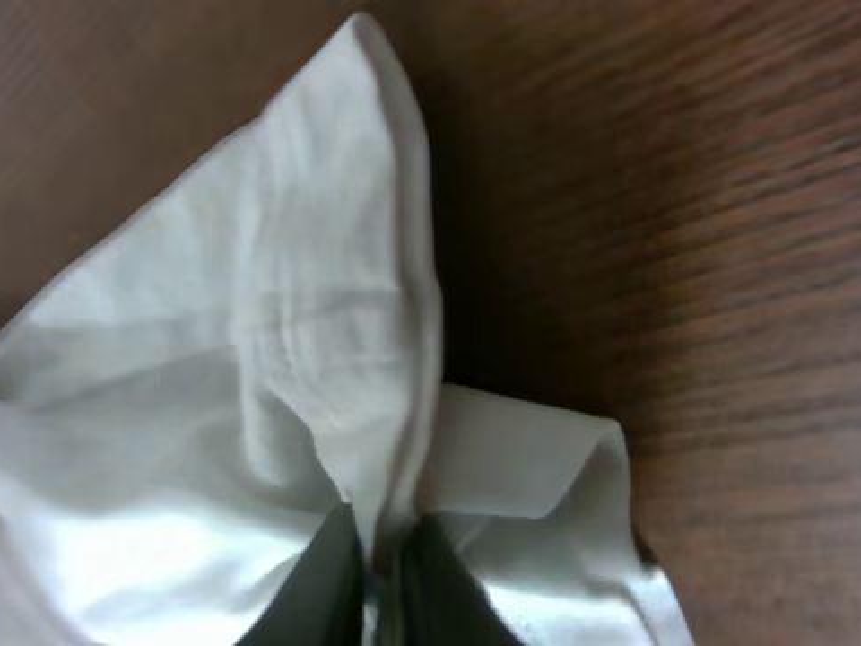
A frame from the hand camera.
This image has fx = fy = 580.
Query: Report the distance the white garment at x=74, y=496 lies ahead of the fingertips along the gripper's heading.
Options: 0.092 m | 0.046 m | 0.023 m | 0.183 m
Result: 0.046 m
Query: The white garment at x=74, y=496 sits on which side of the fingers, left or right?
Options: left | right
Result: left
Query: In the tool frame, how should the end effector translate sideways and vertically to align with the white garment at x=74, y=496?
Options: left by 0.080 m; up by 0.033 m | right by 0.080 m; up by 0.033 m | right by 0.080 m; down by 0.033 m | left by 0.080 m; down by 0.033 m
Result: left by 0.080 m; down by 0.033 m
